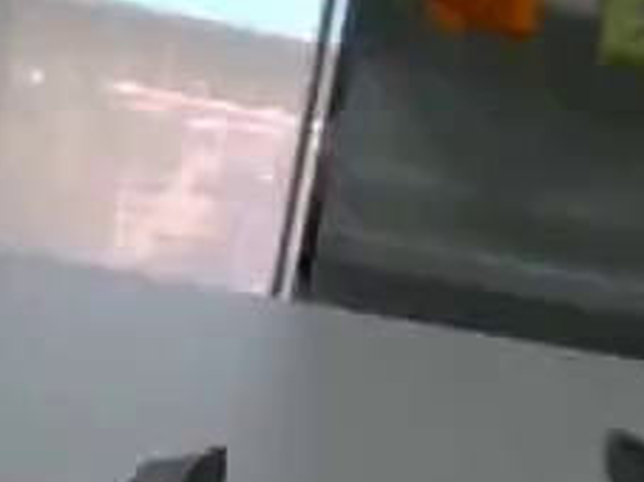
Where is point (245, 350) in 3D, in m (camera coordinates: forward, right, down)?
(0.543, -0.043, 0.063)

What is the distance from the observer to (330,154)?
1.079m

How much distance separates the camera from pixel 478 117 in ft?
5.071

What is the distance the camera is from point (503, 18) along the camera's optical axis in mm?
1129

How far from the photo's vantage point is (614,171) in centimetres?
157.1

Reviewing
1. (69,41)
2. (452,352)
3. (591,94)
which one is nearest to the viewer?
(452,352)

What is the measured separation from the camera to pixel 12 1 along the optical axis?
1742 mm

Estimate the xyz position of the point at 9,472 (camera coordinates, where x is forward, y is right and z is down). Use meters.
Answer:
(0.362, -0.118, 0.088)

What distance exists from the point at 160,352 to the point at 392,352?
6.02 inches

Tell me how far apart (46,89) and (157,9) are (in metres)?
0.257

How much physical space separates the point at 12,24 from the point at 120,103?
24.1 centimetres

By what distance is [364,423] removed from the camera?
0.471 meters

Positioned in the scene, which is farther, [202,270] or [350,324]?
[202,270]

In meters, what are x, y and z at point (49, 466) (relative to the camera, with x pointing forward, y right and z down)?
(0.372, -0.106, 0.088)

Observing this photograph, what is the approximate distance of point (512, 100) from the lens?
5.055 feet

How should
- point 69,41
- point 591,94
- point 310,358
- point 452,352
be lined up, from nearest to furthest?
1. point 310,358
2. point 452,352
3. point 591,94
4. point 69,41

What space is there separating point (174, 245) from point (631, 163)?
860mm

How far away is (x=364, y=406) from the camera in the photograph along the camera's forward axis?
0.491 metres

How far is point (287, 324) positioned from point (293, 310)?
36 mm

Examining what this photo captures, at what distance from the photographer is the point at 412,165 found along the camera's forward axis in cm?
156.0

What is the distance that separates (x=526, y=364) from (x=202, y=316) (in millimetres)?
214

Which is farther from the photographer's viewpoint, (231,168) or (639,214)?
(231,168)
